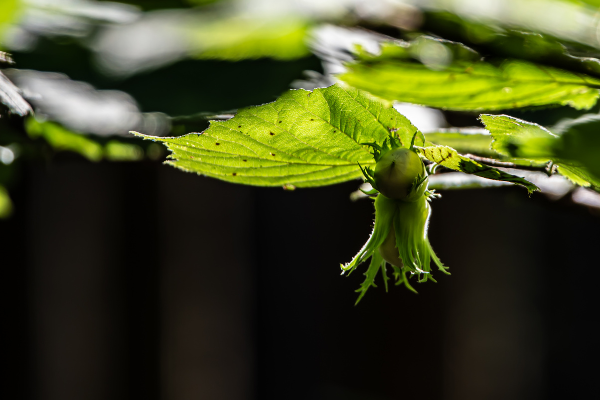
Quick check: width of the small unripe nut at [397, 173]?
1.5 centimeters.
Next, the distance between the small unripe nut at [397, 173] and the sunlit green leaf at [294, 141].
3.3 centimeters.
